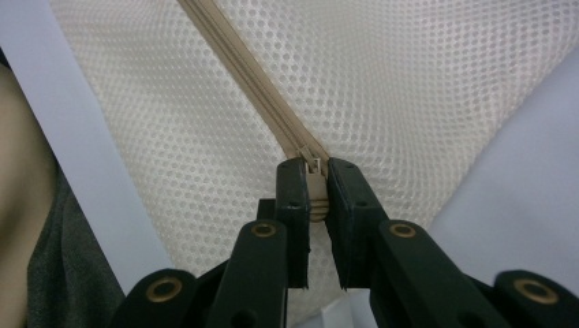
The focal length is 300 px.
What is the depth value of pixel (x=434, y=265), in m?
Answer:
0.058 m
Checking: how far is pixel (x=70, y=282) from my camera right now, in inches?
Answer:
6.7 in
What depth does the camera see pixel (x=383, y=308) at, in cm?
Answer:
6.6 cm
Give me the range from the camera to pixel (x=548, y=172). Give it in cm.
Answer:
12.7 cm
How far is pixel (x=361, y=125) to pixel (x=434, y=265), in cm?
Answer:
7.8 cm
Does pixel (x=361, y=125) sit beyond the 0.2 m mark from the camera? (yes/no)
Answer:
no
